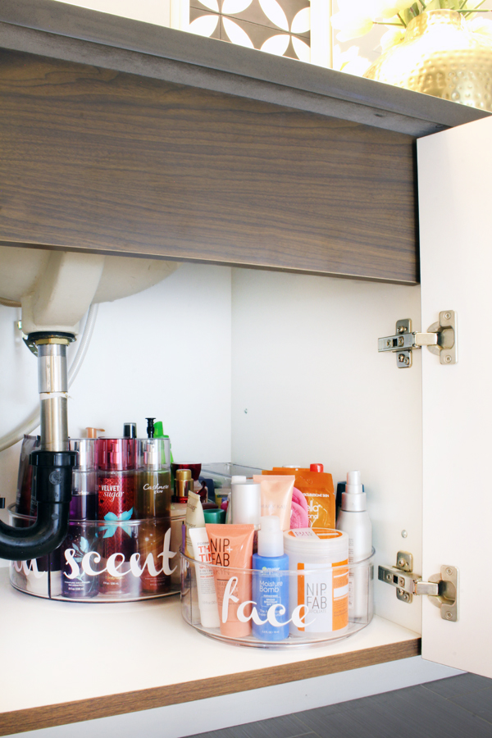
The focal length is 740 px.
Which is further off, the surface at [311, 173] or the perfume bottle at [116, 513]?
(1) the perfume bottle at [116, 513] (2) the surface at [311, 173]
1

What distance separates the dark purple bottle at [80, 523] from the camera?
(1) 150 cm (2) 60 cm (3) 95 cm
3

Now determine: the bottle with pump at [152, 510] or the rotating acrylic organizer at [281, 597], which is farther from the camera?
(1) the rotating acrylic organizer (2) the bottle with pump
2

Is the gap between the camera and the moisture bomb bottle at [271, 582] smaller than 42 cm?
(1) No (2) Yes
1

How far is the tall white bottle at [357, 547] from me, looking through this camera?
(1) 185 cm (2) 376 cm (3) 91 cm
3

